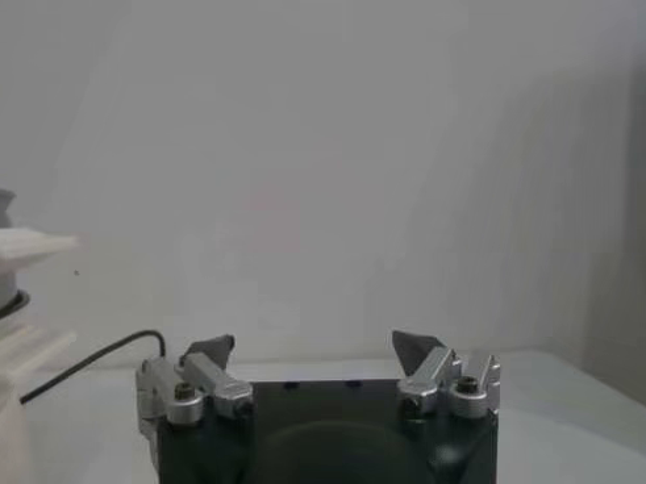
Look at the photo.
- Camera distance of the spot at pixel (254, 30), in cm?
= 53.4
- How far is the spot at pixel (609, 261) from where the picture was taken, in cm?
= 61.1
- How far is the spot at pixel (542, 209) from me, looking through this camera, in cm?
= 59.3
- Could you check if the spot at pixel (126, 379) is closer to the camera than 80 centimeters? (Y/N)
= Y
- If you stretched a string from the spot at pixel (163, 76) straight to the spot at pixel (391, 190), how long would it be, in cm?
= 31.9
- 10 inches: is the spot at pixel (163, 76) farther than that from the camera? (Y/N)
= Y
